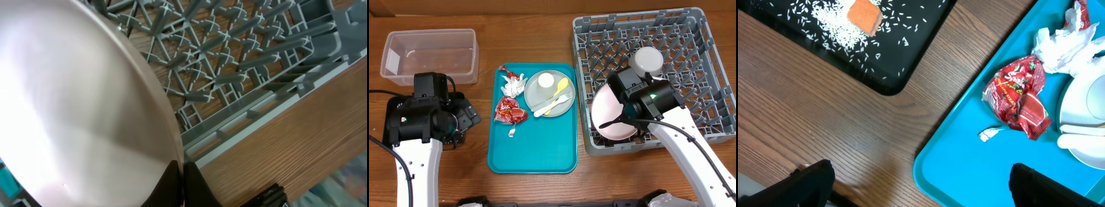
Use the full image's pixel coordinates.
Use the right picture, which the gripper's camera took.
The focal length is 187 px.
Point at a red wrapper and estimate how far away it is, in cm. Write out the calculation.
Pixel: (1019, 98)
Endpoints: (1001, 68), (1048, 125)
Span in the image = √((1048 - 1001)² + (125 - 68)²) = 74 px
Real span ≈ 11.1 cm
Distance from the camera = focal length × real span / span in the image = 187 × 11.1 / 74 = 28.0 cm
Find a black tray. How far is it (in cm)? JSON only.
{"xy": [898, 51], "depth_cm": 28.2}
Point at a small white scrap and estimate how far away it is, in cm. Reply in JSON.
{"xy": [990, 133], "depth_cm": 30.2}
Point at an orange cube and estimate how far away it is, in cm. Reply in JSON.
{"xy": [865, 14], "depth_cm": 25.1}
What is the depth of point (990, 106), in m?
0.296
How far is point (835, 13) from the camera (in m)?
0.271
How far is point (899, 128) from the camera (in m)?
0.303
